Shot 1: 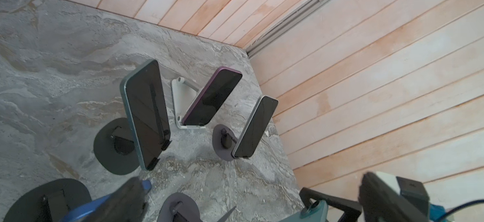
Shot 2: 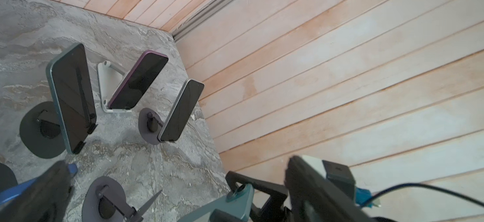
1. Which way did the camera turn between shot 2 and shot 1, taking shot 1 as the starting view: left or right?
right
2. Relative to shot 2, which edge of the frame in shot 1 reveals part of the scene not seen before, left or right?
left
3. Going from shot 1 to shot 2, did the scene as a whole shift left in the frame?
yes
